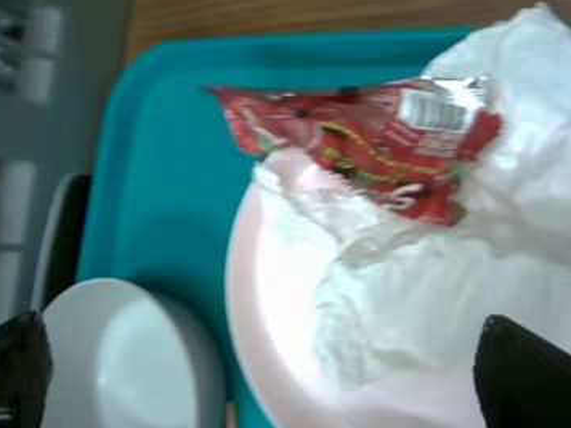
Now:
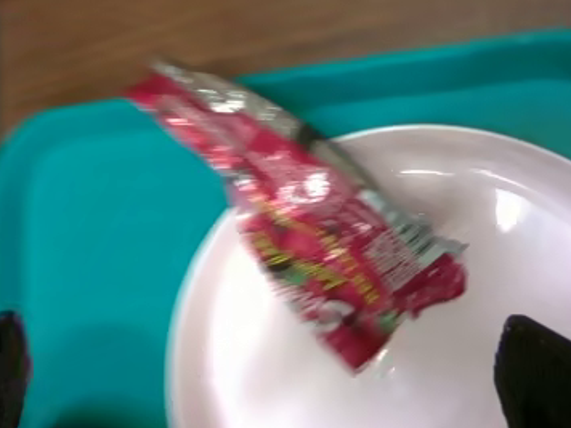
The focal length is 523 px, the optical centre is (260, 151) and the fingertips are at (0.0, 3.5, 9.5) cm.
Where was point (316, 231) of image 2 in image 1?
[371, 146]
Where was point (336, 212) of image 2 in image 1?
[383, 130]
